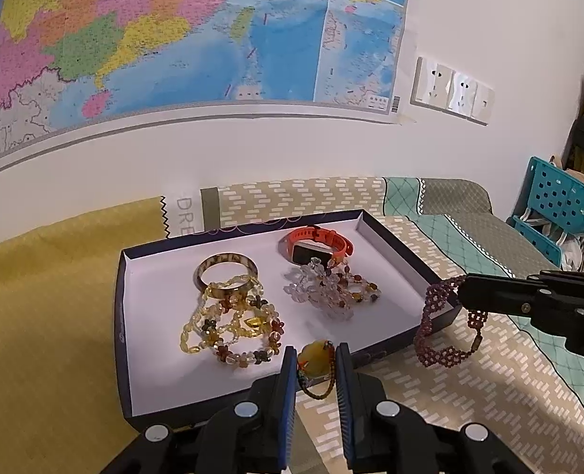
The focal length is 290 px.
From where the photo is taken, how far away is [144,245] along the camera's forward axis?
27.6cm

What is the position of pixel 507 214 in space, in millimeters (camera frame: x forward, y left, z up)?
(758, -694, 102)

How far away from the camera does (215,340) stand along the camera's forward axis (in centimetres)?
21.1

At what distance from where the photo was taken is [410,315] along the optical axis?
262mm

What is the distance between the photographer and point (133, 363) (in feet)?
0.625

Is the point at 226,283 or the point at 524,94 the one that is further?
the point at 524,94

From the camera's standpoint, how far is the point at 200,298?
0.256 meters

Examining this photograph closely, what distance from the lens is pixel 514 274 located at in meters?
0.341

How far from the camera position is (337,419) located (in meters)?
0.172

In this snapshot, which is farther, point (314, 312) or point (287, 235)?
point (287, 235)

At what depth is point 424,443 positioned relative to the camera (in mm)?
53

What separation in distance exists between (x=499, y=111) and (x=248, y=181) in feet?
1.941

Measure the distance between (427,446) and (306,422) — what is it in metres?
0.141

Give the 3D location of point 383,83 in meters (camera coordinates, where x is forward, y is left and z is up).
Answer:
(0.390, -0.133, 0.243)

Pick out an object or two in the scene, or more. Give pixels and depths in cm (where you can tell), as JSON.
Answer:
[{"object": "dark red bead bracelet", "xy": [435, 329]}, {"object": "patterned bedsheet", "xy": [479, 405], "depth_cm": 17.5}, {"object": "blue plastic stool", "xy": [555, 201], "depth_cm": 60.8}, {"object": "dark blue tray", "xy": [122, 335], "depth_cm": 18.8}, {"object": "orange watch", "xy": [320, 244]}, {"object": "brown bangle", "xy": [227, 272]}]

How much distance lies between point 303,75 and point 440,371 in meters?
0.376

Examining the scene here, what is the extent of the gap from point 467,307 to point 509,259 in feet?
1.149

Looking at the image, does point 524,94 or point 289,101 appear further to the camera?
point 524,94
